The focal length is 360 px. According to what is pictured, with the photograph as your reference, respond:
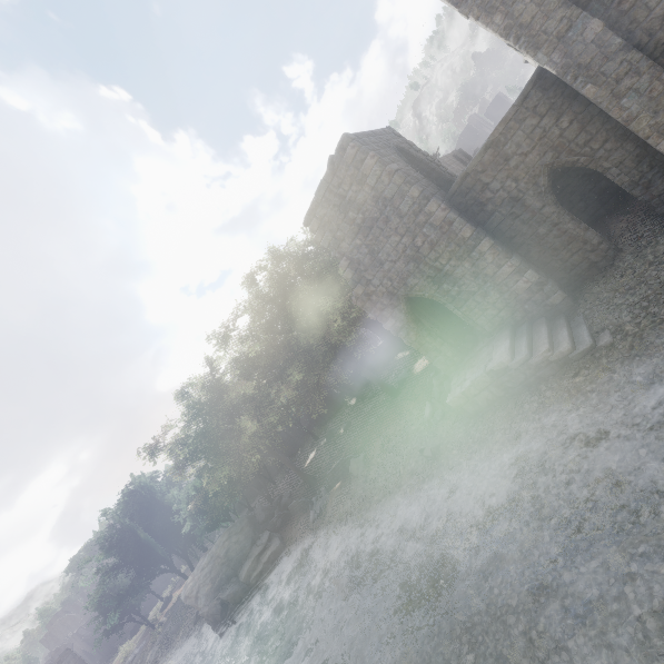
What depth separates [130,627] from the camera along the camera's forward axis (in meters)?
59.1

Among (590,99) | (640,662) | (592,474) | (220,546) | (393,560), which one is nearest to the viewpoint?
(640,662)

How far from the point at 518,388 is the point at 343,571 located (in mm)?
11684

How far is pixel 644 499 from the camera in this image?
7.76m

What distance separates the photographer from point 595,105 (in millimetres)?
10572

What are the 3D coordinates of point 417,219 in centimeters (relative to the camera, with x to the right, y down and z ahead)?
(340, -445, 1385)

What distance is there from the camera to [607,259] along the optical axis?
1273 cm

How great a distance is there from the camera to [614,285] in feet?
38.9

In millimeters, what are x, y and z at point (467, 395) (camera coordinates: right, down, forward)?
(5473, 2519, 14189)

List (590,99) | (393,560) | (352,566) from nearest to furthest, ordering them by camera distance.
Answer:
(590,99) < (393,560) < (352,566)

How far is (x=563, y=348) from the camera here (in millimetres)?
11573

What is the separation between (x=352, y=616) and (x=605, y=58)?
20507 millimetres

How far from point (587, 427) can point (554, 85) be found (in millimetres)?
10648

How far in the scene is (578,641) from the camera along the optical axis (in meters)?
7.19

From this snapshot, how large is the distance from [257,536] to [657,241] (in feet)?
100

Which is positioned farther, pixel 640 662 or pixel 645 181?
pixel 645 181

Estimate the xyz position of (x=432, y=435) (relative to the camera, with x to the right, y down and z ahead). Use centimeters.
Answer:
(470, 479, 1658)

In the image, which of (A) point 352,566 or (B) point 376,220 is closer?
(B) point 376,220

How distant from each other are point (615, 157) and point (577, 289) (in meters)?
4.65

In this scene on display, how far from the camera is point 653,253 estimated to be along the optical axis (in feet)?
36.9

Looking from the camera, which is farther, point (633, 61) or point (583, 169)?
point (583, 169)

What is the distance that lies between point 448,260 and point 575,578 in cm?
1047

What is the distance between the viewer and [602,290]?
12.3m
